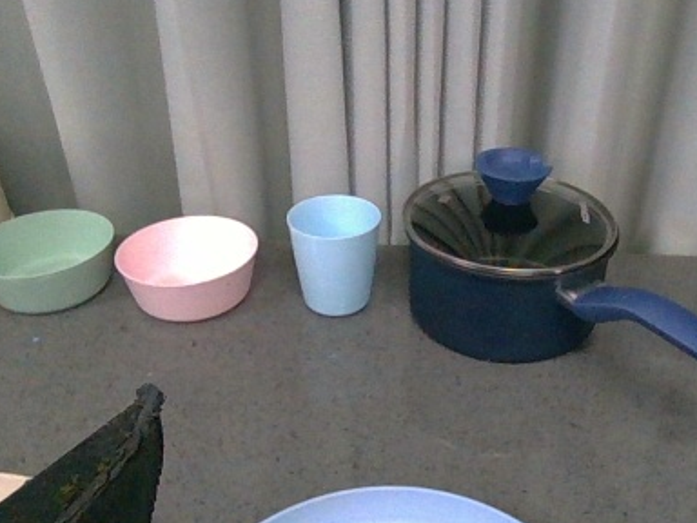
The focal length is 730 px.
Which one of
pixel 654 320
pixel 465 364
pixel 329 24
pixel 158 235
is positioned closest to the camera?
pixel 654 320

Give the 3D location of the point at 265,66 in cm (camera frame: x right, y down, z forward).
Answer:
(-7.3, -17.4, 64.8)

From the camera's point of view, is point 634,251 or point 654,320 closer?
point 654,320

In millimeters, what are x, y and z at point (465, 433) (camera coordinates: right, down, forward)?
(79, 116, 485)

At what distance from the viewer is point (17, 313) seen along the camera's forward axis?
24.61 inches

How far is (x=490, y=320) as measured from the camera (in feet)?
1.730

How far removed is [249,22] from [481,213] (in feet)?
0.858

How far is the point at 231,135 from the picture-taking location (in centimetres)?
66.4

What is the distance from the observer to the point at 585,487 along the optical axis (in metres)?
0.439

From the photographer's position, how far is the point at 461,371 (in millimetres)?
541

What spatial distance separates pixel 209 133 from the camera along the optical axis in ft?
2.148

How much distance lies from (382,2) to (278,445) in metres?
0.351

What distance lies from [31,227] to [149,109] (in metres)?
0.154

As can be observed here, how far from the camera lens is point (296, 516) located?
0.393 metres

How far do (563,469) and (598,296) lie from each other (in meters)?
0.117

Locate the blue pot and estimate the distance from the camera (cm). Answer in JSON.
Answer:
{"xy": [509, 271], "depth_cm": 49.5}

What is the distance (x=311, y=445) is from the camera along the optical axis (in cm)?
48.0

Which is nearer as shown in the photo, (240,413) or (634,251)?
(240,413)
